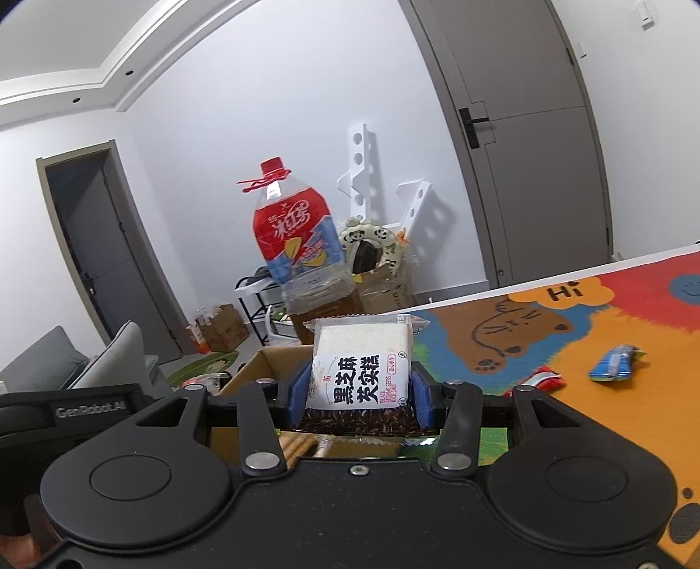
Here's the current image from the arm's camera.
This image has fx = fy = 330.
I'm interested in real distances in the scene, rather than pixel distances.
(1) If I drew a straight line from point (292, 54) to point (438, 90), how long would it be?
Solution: 0.89 metres
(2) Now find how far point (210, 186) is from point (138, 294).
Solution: 1.21 metres
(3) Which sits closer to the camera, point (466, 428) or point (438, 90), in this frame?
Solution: point (466, 428)
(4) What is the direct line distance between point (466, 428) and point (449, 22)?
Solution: 1.96 metres
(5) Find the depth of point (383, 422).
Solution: 0.12 metres
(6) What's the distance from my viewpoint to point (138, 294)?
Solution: 2.39 metres
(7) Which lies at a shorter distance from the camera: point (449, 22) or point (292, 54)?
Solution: point (449, 22)
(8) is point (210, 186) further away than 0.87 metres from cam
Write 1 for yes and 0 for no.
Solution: 1
